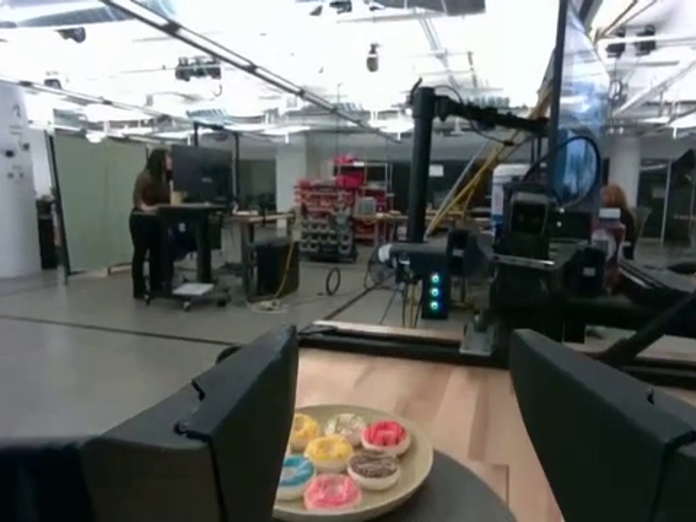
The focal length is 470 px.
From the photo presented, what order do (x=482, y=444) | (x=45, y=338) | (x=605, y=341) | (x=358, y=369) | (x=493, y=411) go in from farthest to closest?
1. (x=45, y=338)
2. (x=605, y=341)
3. (x=358, y=369)
4. (x=493, y=411)
5. (x=482, y=444)

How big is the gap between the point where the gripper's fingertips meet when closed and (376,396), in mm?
466

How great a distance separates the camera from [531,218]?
569 mm

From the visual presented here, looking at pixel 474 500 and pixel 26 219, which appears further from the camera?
pixel 26 219

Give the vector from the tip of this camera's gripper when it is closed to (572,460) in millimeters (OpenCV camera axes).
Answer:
(25, 15, -28)

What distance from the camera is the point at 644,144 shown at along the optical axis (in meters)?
4.080

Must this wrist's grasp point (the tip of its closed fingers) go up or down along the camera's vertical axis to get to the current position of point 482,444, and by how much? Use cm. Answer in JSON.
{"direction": "down", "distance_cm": 15.5}

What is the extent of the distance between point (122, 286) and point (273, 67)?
257.8cm

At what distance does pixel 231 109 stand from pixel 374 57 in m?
1.569

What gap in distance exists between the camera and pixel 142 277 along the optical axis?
4.061 m

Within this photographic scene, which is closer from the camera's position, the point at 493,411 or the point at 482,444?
the point at 482,444

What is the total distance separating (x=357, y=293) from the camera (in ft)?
12.227

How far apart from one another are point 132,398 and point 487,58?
4.053m

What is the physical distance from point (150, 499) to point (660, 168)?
16.317 ft

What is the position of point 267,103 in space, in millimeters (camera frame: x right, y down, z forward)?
(-819, -1615, 4876)

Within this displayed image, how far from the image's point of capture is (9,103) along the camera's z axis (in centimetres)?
421.8

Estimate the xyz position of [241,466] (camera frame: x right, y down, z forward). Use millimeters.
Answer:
(-15, 29, 67)

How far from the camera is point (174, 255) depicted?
161.12 inches

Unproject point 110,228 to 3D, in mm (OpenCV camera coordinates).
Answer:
(-2258, -310, 4570)

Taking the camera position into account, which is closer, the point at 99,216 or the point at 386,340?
the point at 386,340

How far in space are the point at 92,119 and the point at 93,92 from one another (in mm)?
270

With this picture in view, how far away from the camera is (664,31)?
3916 mm

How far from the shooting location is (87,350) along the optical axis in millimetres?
2900

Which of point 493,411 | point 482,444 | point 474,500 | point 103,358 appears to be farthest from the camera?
point 103,358

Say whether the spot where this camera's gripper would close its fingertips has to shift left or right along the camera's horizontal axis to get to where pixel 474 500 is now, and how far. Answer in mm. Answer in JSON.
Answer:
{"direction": "right", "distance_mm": 86}

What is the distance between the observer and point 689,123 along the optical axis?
13.153ft

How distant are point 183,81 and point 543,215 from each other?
196.98 inches
